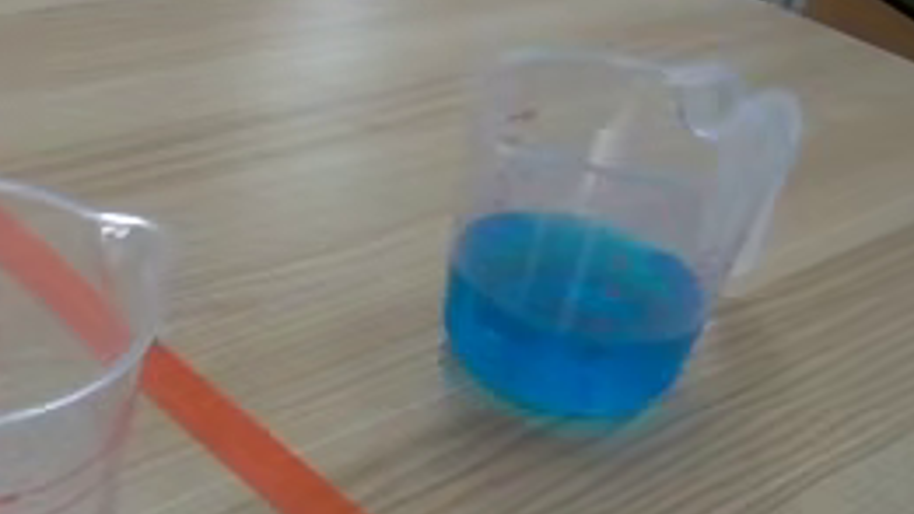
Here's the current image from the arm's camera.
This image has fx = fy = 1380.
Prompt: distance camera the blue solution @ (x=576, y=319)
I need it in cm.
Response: 38.8

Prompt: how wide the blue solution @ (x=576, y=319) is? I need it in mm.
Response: 72

